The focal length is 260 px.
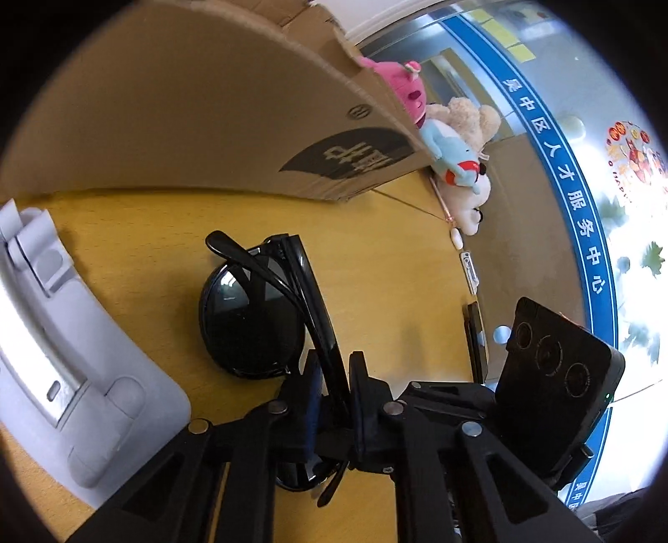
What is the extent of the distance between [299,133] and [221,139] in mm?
32

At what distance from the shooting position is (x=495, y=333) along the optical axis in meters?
0.64

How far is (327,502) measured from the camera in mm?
114

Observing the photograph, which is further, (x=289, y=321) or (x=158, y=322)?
(x=289, y=321)

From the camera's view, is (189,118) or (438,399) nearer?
(189,118)

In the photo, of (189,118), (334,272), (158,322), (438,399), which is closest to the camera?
(189,118)

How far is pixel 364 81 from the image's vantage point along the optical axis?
181 mm

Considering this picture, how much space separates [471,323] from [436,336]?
185 millimetres

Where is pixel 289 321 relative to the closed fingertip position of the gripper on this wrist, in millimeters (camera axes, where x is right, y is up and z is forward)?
(-22, 19, -9)

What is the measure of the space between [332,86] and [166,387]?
11.6 centimetres

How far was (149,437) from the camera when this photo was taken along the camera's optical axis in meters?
0.06

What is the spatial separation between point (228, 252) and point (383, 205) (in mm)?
227

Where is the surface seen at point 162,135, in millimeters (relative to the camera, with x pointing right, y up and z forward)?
(-59, 52, 61)

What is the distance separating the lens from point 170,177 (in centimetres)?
8.7

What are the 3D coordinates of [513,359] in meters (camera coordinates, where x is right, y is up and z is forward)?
(0.114, -0.045, 0.133)

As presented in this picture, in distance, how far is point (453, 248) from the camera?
1.744 feet

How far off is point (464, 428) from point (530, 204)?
713 mm

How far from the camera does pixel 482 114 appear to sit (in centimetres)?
45.6

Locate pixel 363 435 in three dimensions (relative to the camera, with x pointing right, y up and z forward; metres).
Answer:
(0.008, -0.044, 0.069)

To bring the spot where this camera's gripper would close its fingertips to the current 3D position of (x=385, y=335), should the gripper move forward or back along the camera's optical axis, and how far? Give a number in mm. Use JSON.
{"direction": "forward", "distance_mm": 82}

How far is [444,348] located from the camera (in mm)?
328

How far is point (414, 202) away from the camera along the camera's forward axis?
38.7 centimetres

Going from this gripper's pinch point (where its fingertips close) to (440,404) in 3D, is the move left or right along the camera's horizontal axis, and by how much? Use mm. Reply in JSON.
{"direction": "right", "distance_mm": 66}

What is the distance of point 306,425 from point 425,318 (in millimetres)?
249

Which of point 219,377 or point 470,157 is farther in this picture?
point 470,157

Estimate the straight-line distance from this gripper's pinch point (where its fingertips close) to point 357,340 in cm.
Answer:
5.3

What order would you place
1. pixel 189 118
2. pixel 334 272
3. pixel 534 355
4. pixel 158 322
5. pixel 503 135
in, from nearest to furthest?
pixel 189 118 → pixel 158 322 → pixel 534 355 → pixel 334 272 → pixel 503 135
